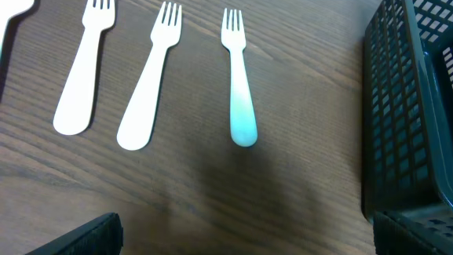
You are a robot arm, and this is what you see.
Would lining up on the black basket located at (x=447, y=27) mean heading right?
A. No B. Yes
B
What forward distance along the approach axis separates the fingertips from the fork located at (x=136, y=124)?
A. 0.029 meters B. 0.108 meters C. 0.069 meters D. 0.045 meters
B
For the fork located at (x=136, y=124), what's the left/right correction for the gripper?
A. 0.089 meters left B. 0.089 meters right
A
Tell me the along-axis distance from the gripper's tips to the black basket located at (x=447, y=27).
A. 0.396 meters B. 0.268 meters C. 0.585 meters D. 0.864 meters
B
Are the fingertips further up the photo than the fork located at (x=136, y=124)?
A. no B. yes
A
